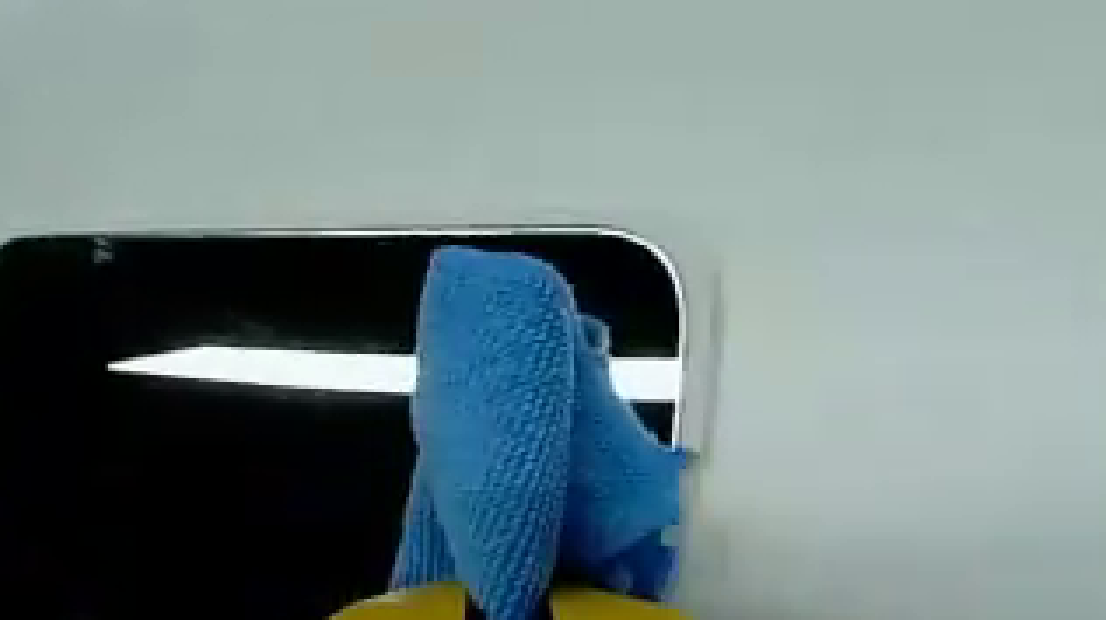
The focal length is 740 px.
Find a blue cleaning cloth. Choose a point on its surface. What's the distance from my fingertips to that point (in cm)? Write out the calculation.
Where the fingertips would meet: pixel (529, 556), depth ≈ 12.8 cm
Blue cleaning cloth: pixel (540, 474), depth ≈ 9.8 cm
Ahead = object depth - fingertip depth = 9.8 - 12.8 = -3.0 cm
Right of the fingertips ≈ -0.1 cm
Down from the fingertips ≈ -2.5 cm
Total distance = √(ahead² + right² + down²) = √((-3.0)² + (-0.1)² + (-2.5)²) = 3.9 cm
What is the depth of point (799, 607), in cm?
11.2
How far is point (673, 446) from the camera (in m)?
0.125
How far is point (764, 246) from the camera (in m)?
0.137
